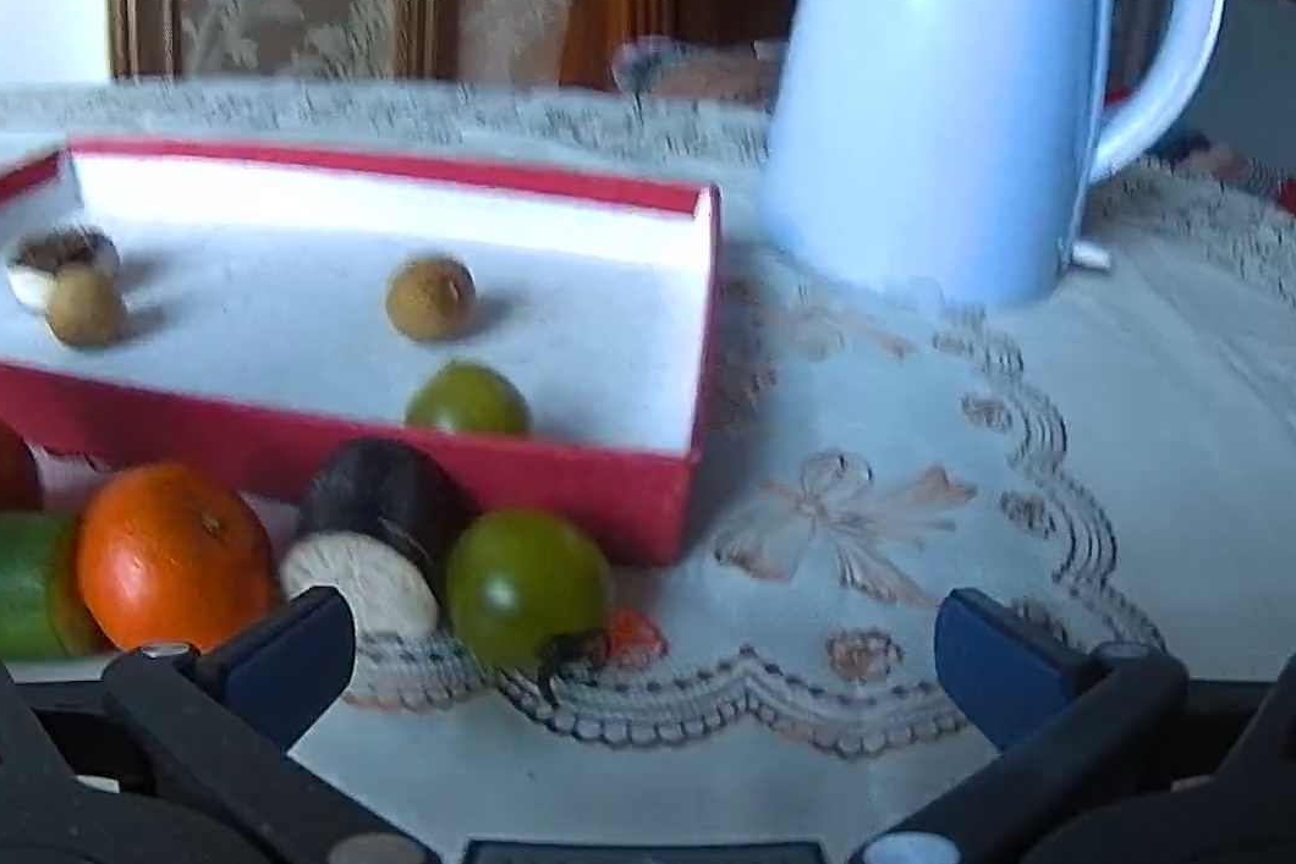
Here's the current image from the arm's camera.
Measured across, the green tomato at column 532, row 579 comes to 0.033 m.
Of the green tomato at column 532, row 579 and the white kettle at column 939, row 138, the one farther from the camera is the white kettle.
